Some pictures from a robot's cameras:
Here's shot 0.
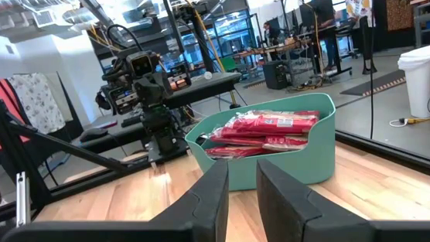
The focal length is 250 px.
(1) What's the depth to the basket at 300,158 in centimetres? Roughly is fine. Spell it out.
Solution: Forty centimetres
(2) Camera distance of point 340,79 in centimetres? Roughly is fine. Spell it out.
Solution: Four hundred twenty-eight centimetres
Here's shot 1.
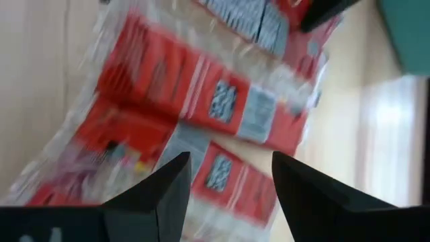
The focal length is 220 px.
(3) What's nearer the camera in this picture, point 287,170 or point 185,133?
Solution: Point 287,170
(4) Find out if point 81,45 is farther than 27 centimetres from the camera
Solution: No
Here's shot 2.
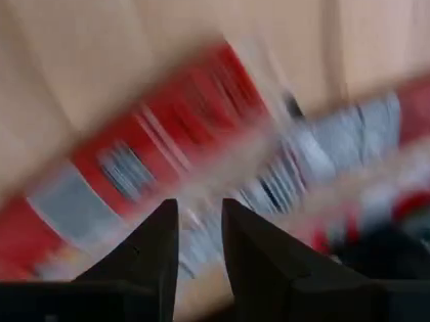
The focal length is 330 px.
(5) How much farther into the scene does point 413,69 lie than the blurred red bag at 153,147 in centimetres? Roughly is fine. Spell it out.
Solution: Six centimetres
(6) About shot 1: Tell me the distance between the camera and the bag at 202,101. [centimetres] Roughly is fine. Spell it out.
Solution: Thirteen centimetres
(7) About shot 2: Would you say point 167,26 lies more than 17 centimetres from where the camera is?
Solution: No
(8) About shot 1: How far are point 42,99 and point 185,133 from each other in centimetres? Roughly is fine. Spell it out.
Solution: Eight centimetres
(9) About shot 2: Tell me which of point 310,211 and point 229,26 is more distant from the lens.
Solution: Point 310,211
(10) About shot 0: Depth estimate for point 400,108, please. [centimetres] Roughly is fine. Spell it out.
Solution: Two hundred forty-eight centimetres
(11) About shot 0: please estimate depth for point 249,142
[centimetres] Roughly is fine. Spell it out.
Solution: Forty-six centimetres
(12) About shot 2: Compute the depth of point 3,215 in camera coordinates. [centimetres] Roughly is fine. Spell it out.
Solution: Fourteen centimetres
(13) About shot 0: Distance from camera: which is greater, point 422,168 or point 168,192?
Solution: Point 168,192
